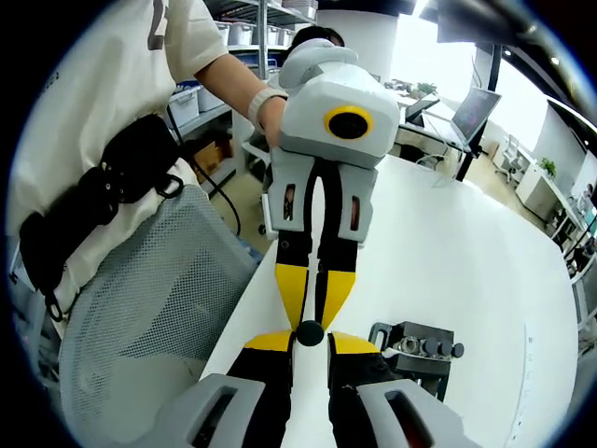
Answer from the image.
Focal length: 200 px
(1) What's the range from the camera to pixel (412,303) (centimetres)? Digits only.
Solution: 25.5
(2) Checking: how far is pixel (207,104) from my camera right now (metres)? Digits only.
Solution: 1.084
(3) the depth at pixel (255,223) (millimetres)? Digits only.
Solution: 1312
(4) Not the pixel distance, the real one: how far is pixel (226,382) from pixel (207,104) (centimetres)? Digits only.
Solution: 162.6
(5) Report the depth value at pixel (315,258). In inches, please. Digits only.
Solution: 12.3
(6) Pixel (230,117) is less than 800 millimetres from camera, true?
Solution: no
